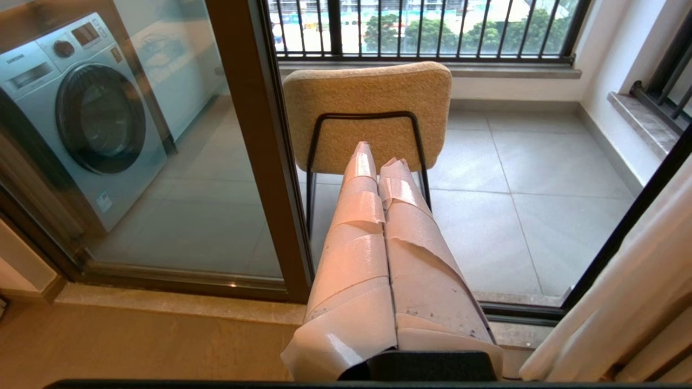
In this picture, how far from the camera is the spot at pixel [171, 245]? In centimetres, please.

Approximately 121.6 centimetres.

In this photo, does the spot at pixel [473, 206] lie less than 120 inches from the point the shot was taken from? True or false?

True

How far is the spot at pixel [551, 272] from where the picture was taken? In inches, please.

Maybe 54.7 inches.

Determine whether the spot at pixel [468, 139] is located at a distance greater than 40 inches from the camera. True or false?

True

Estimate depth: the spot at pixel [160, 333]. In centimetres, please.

122.7 centimetres from the camera.

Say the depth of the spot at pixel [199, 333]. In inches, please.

Somewhere near 47.9 inches.

